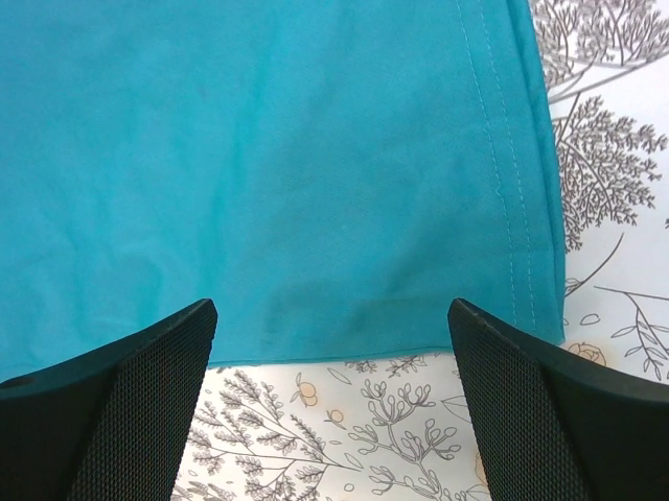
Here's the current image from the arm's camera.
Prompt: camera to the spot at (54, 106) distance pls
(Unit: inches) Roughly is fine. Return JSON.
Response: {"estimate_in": 10}

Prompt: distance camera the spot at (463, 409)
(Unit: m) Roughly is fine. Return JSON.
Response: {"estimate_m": 0.19}

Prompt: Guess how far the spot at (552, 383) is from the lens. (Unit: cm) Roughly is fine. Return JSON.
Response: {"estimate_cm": 8}

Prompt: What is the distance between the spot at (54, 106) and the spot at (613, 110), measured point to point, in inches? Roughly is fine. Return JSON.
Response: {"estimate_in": 12}

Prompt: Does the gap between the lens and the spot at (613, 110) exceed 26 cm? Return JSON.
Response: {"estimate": false}

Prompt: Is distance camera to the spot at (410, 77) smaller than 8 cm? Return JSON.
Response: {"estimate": false}

